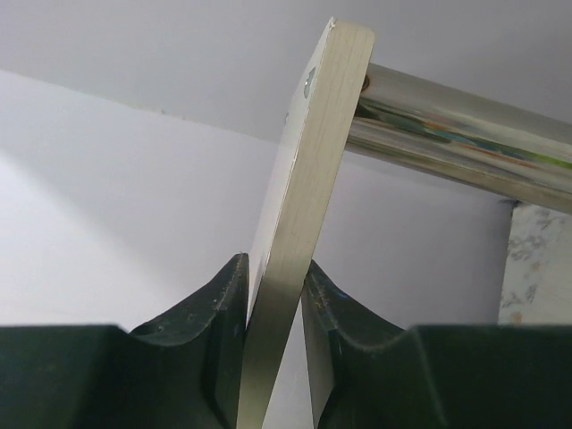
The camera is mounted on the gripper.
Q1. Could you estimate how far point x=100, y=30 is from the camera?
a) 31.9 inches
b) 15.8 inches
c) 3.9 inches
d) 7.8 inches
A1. b) 15.8 inches

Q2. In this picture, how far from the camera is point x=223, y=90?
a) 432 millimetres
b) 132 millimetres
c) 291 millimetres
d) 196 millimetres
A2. a) 432 millimetres

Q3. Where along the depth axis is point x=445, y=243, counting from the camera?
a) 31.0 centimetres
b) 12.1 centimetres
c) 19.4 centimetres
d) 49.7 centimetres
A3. d) 49.7 centimetres

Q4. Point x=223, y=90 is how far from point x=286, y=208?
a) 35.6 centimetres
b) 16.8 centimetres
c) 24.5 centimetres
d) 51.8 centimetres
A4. a) 35.6 centimetres

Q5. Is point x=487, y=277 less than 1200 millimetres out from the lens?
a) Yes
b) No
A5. a) Yes

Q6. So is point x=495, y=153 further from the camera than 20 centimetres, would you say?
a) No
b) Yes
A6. a) No

